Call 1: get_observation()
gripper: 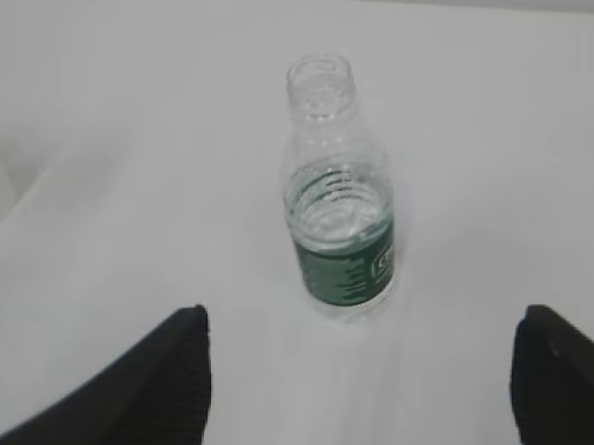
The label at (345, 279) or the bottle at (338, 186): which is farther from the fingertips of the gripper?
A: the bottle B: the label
B
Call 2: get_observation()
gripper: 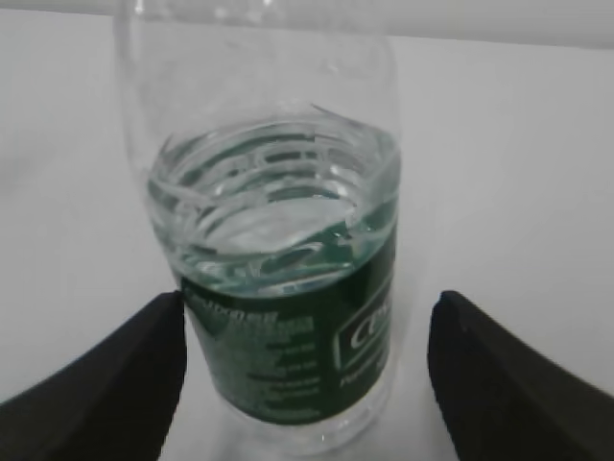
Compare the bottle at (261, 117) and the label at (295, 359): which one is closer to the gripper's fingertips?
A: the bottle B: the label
B
